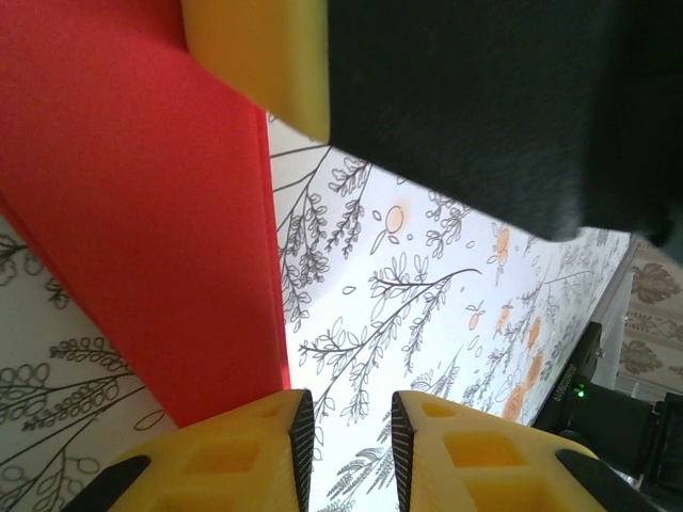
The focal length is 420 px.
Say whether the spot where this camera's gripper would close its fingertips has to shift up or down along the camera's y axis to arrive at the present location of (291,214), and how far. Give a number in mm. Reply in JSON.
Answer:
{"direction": "up", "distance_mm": 45}

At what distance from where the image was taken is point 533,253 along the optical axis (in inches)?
9.53

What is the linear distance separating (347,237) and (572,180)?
74 mm

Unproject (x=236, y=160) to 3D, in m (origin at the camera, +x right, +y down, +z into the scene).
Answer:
(-0.022, -0.020, 0.085)

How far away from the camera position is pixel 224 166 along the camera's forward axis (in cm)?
8.4

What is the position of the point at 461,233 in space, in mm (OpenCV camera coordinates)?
(48, -10, 170)

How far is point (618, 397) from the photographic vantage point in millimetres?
348

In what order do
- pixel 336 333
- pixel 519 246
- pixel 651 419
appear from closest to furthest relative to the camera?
1. pixel 336 333
2. pixel 519 246
3. pixel 651 419

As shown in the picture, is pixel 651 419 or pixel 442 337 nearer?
pixel 442 337

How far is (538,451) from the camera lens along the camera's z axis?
0.062 metres

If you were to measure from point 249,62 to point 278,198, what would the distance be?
42mm

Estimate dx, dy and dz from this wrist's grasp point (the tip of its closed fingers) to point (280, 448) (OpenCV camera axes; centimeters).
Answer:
(-1.2, -0.4, -2.8)

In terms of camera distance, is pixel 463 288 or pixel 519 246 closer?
pixel 463 288

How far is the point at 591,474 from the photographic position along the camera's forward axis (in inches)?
2.23

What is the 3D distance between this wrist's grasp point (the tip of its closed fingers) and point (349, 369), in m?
0.038

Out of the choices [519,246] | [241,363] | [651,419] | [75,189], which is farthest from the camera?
[651,419]

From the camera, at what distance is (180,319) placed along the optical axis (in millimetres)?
84

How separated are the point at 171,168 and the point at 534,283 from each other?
0.235 metres

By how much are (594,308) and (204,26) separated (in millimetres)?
465

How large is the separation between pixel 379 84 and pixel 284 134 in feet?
0.164

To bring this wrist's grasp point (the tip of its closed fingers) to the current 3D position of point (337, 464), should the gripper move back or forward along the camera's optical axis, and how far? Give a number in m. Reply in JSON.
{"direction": "forward", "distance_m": 0.045}

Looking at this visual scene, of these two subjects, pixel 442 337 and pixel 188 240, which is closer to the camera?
pixel 188 240

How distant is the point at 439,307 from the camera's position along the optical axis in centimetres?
16.9

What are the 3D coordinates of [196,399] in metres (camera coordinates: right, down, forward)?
(-0.032, 0.031, 0.091)

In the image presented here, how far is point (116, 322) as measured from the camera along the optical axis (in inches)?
2.97

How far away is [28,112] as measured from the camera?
60 millimetres

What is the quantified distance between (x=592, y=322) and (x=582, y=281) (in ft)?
0.319
